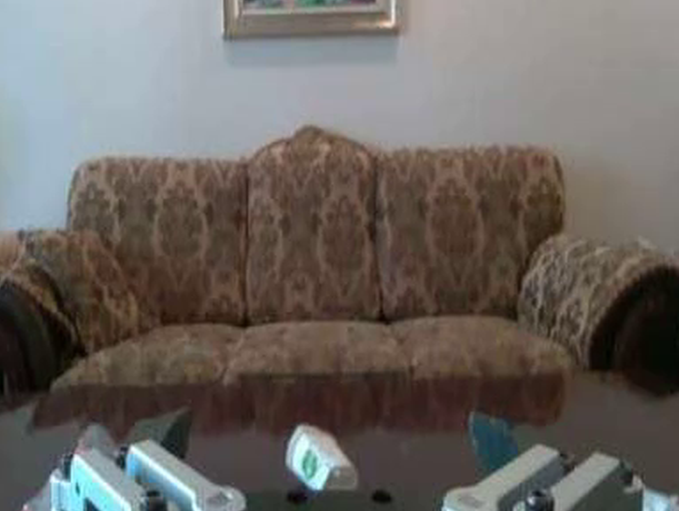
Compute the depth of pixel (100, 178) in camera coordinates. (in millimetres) 2357 mm
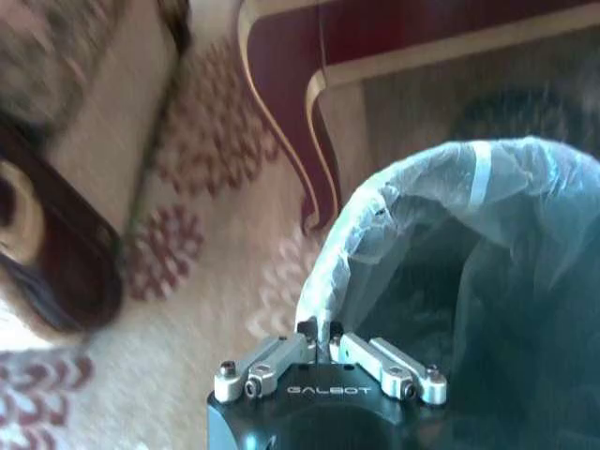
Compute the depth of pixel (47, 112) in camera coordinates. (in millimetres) 568 mm
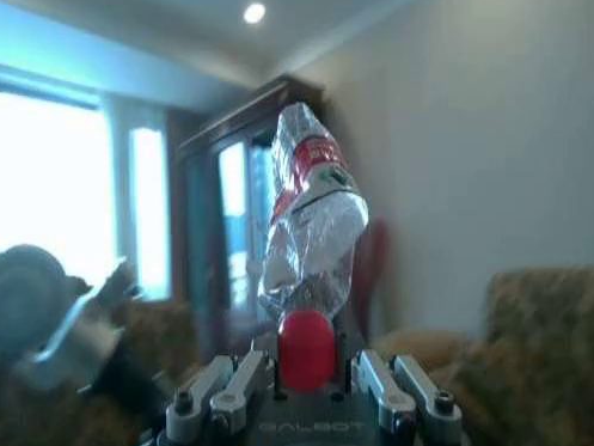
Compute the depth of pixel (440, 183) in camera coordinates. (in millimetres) 2140 mm
